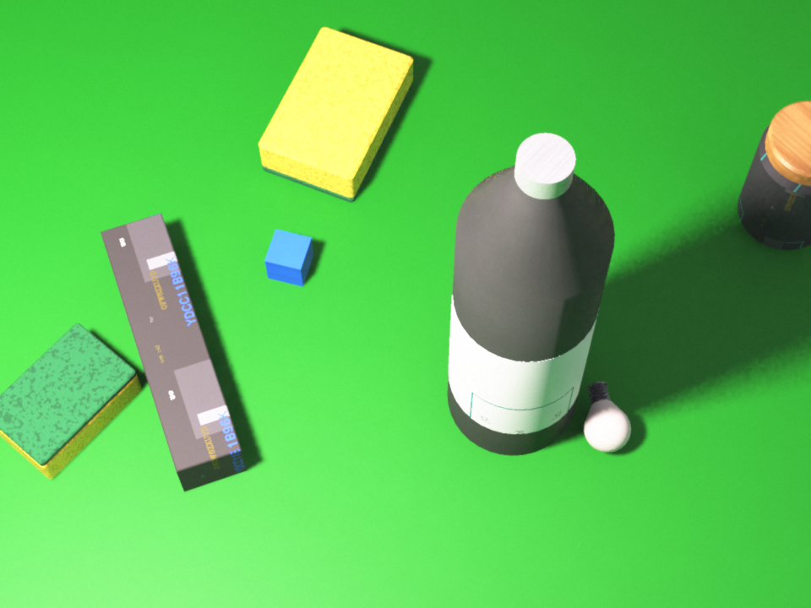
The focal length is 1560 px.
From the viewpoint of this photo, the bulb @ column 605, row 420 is 103 cm away.
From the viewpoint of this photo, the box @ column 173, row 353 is 105 cm away.
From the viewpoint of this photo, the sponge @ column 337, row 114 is 113 cm away.
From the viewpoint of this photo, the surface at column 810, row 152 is 104 cm away.
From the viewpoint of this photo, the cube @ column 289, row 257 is 109 cm away.
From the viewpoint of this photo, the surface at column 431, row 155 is 116 cm away.
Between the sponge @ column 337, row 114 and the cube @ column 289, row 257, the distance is 12 cm.
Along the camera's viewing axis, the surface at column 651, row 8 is 122 cm out.
